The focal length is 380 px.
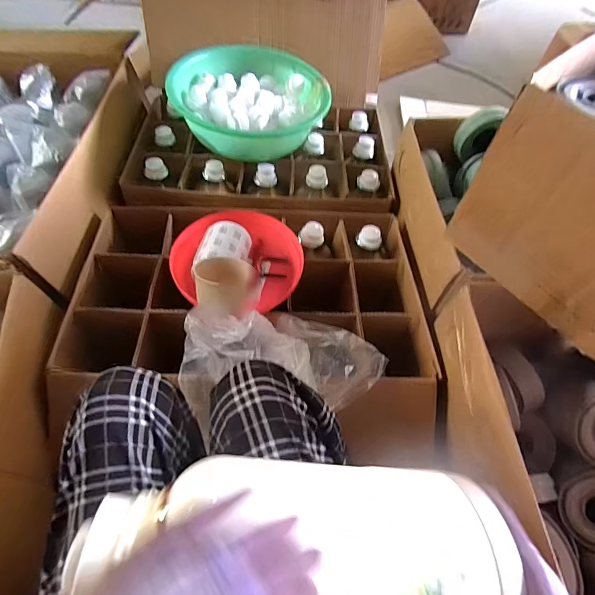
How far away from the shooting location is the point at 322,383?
588 millimetres

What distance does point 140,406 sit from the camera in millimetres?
354

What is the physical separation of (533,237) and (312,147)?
0.594 metres

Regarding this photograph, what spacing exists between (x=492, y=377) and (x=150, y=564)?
0.467 metres

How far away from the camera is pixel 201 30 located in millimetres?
962

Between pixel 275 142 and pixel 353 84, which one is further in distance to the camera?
pixel 353 84

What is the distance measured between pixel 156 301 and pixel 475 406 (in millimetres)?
591

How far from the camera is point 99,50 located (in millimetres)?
992

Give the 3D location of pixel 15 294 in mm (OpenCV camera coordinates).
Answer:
(-423, -5, 565)

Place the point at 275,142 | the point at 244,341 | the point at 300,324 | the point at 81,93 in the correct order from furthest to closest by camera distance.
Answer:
the point at 81,93
the point at 275,142
the point at 300,324
the point at 244,341

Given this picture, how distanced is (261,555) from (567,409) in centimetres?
75.4

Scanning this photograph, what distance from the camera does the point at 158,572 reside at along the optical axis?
7.24 inches

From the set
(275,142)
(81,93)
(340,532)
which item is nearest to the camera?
(340,532)

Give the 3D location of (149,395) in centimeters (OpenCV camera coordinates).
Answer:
(-14.3, 9.5, 36.4)

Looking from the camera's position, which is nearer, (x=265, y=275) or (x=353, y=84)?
(x=265, y=275)

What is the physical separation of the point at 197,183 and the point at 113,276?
1.008 feet

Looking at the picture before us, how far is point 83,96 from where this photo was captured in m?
0.965

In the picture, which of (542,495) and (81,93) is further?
(81,93)

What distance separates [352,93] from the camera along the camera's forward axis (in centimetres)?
105.2

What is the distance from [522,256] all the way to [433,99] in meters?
1.375

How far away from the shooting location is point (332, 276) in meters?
0.753

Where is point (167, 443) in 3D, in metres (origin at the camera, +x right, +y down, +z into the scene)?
(-0.126, 0.141, 0.366)

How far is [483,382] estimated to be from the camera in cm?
52.1
